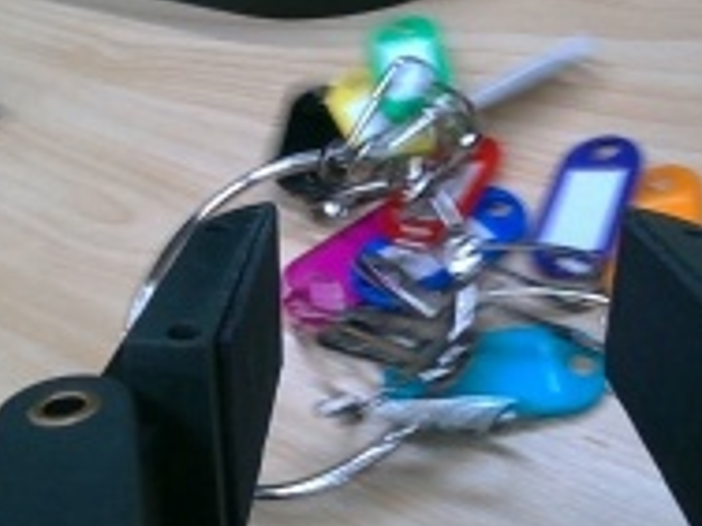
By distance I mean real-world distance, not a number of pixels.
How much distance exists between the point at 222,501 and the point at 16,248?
0.175m

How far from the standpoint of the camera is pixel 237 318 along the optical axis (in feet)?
0.263

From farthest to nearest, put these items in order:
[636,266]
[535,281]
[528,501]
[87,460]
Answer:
1. [535,281]
2. [528,501]
3. [636,266]
4. [87,460]

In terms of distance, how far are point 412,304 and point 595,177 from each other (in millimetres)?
60

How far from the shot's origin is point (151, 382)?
74mm

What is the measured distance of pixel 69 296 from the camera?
0.214m

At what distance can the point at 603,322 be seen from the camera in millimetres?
174

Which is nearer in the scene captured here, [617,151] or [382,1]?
[617,151]

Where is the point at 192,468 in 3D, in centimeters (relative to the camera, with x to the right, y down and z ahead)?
(-1.5, 1.9, 7.6)

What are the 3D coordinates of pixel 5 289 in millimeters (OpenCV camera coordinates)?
(-92, 7, 220)

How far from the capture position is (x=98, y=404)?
0.071 meters

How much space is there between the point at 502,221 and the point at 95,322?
0.105 meters

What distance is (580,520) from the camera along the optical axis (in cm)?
15.4

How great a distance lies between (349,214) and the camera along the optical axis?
0.698 ft

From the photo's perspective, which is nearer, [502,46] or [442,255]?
[442,255]

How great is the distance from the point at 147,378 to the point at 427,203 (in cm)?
13.0

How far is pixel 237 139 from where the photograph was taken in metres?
0.243

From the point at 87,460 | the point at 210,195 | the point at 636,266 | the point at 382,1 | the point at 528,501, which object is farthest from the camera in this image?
the point at 382,1

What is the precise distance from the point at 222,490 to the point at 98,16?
0.872ft

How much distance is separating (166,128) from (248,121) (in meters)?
0.026

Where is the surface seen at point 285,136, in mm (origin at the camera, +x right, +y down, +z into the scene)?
(-18, -36, 232)

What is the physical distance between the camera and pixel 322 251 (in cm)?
20.1

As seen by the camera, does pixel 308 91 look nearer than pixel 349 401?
No
